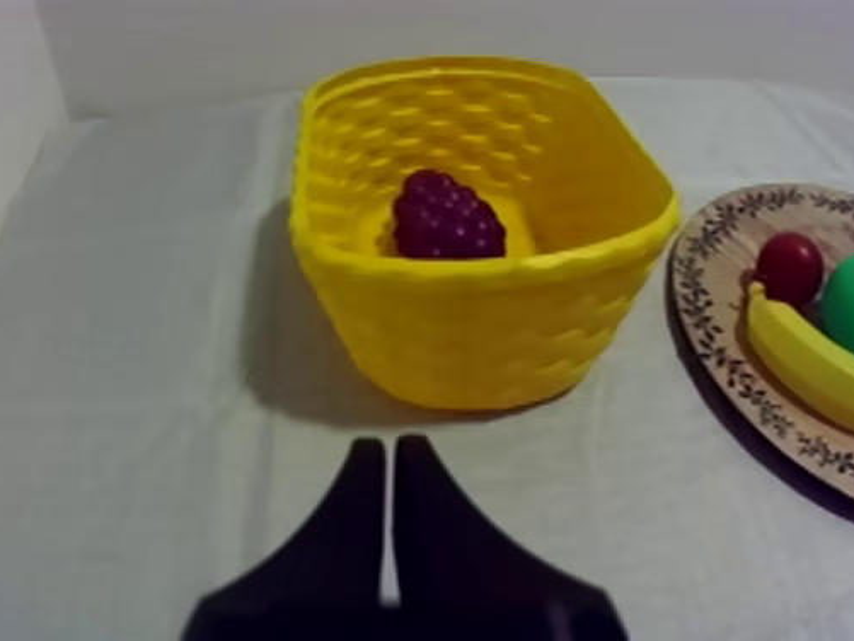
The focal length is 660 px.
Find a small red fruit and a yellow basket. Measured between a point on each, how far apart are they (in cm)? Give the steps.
Small red fruit: pixel (791, 266), depth ≈ 36.1 cm
Yellow basket: pixel (481, 333), depth ≈ 29.3 cm
Offset in the image plane ≈ 22.5 cm
Depth offset = 36.1 - 29.3 = 6.8 cm
Distance = √(offset in the image plane² + depth offset²) = √(22.5² + 6.8²) = 23.5 cm
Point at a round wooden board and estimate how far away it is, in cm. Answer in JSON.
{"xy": [711, 282], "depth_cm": 40.0}
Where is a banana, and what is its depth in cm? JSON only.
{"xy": [839, 375], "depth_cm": 29.8}
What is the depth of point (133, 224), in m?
0.505
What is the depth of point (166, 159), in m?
0.579
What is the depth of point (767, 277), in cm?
37.5
